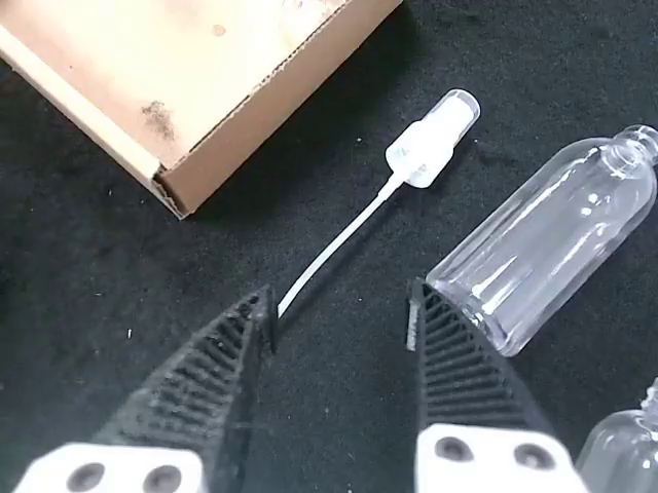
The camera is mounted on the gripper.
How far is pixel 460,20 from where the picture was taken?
22.0 cm
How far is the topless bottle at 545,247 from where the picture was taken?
17.3 cm
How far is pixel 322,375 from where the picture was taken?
18.4 cm
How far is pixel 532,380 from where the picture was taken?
18.8 cm
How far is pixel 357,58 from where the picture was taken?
21.5 cm
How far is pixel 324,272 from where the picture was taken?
19.2 cm
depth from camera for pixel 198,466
7.5 cm
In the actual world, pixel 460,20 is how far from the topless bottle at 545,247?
11.8 cm
